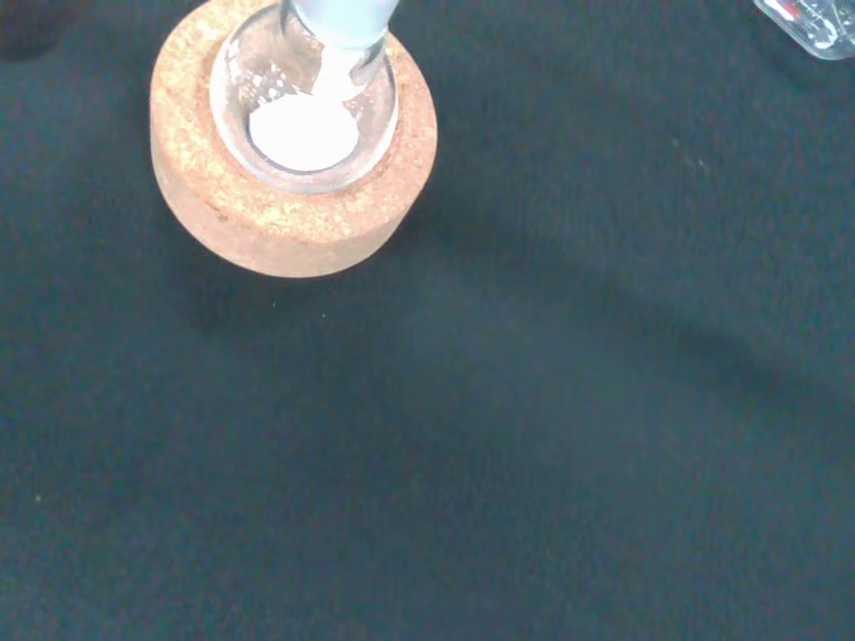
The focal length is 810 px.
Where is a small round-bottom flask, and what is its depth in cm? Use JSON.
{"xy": [303, 99], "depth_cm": 20.8}
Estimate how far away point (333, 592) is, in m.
0.22
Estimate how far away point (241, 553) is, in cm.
21.7
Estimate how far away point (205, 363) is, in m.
0.23
